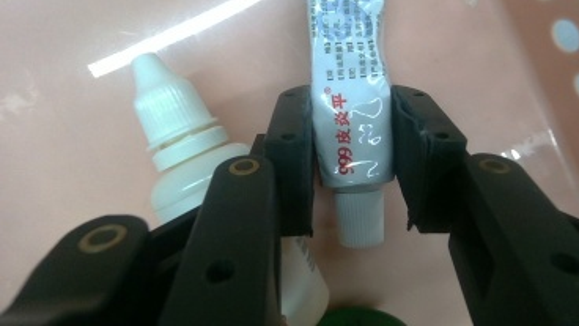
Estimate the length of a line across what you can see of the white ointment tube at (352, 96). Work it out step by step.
Real span ≈ 2.1 cm
Opposite edges: (312, 99), (390, 94)
Apparent span = √((390 − 312)² + (99 − 94)²) = 78 px
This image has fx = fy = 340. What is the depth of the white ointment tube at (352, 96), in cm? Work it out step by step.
Distance from the camera = focal length × real span ÷ apparent span = 340 × 2.1 ÷ 78 = 9.2 cm
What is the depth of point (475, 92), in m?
0.107
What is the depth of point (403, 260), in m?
0.114
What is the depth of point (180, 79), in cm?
9.2
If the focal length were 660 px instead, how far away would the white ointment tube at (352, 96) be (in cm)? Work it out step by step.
Distance from the camera = focal length × real span ÷ apparent span = 660 × 2.1 ÷ 78 = 17.8 cm
